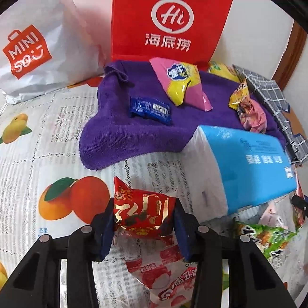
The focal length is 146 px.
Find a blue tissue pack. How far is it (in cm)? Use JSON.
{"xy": [254, 166], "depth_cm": 10.9}
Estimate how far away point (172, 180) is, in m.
0.16
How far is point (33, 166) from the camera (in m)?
0.14
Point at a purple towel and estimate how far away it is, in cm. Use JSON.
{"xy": [118, 132], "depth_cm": 14.0}
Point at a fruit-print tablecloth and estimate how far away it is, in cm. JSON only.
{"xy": [28, 166], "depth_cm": 14.3}
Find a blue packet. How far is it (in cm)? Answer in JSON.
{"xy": [149, 110], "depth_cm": 18.3}
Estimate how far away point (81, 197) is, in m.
0.14
